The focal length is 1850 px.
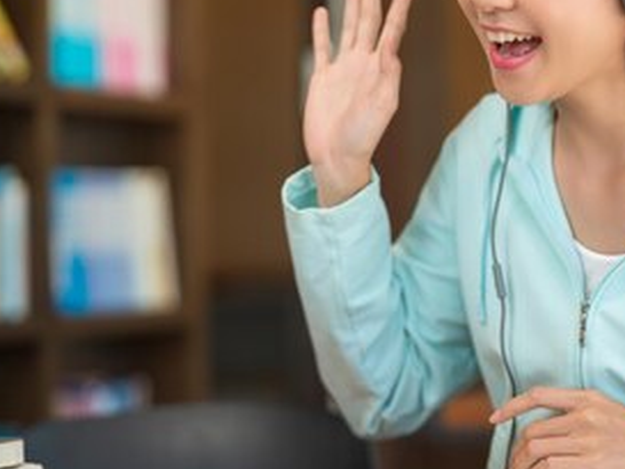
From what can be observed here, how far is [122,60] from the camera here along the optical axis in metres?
4.00

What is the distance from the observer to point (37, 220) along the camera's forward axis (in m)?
3.69

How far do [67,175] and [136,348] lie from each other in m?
0.47

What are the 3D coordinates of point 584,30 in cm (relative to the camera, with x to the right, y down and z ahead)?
(25, -19, 171)

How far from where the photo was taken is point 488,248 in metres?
1.84

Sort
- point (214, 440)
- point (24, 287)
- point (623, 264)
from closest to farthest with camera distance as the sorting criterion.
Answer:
point (623, 264) → point (214, 440) → point (24, 287)

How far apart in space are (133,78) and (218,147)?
3746 mm

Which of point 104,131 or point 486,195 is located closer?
point 486,195

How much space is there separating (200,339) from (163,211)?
30 cm

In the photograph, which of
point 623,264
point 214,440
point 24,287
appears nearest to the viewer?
point 623,264

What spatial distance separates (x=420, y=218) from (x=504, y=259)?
0.56 ft

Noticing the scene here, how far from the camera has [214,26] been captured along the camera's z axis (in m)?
7.84

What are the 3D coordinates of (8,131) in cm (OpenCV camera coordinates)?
(-61, -21, 371)

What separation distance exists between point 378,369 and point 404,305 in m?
0.09

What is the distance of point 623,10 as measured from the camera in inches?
68.2

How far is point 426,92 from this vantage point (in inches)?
232

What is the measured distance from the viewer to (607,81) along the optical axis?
5.86 feet

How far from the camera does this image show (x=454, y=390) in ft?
6.57

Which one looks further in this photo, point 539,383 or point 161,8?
point 161,8

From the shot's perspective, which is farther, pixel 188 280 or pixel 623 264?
pixel 188 280

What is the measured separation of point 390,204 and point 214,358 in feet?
12.3

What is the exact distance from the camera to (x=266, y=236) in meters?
7.70

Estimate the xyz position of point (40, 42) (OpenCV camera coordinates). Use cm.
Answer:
(-54, -38, 365)
